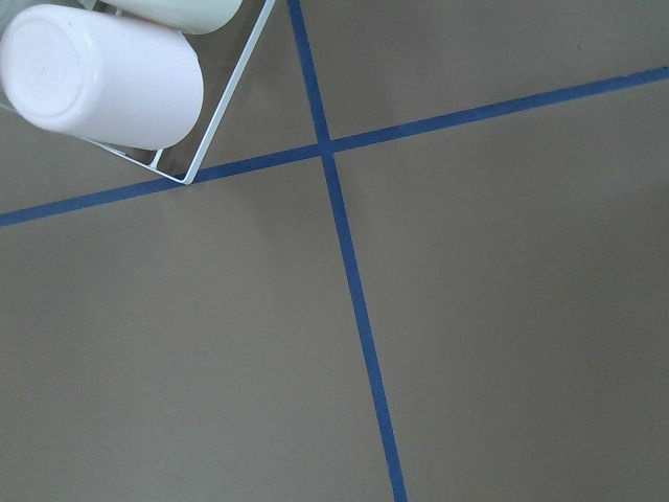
Query: At what distance from the camera does the spot at pixel <561, 20> appear (millimetres)? Format: JSON
Result: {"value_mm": 367}
Query: the depth at the spot at pixel <392, 59> (millimetres)? Format: JSON
Result: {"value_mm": 373}
Query: Quick one: depth of the spot at pixel <373, 133> (millimetres)? Format: JSON
Result: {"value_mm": 374}
